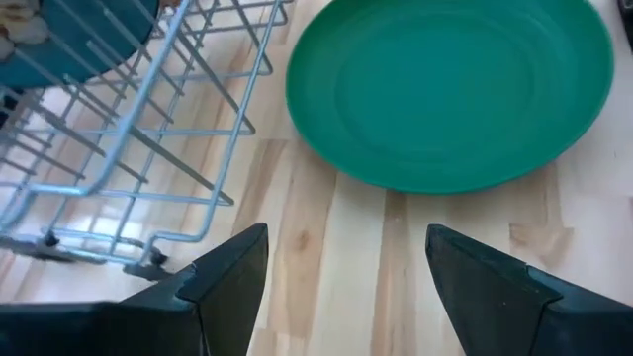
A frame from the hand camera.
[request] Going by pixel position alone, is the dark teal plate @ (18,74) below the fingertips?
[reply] no
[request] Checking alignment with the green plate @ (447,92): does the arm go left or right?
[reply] right
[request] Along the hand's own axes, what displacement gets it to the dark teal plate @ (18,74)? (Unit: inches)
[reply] left by 12.5 inches, then up by 1.9 inches, then forward by 9.6 inches
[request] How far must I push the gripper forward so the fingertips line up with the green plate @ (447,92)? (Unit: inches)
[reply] 7.9 inches
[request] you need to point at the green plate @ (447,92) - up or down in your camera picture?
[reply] up
